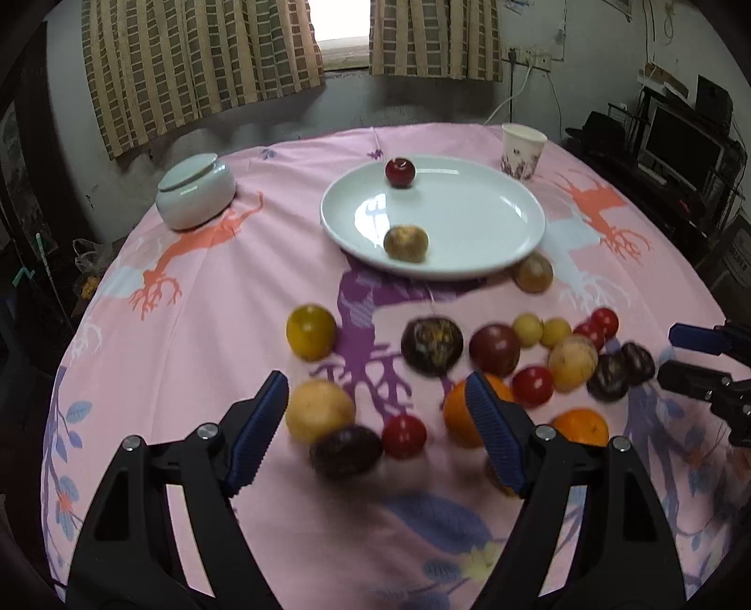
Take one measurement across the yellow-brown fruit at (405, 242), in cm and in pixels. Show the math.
Actual size ≈ 4.0 cm
Opposite edges: (384, 238), (427, 247)
Size in the image = sqrt((427 - 384)^2 + (247 - 238)^2) = 44 px
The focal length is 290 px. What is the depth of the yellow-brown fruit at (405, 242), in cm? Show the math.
Distance = focal length * actual size / size in the image = 290 * 4.0 / 44 = 26.4 cm
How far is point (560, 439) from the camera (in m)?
0.06
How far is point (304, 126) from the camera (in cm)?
90.6
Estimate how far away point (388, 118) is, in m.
0.93
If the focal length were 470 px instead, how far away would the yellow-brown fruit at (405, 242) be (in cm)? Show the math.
Distance = focal length * actual size / size in the image = 470 * 4.0 / 44 = 42.7 cm
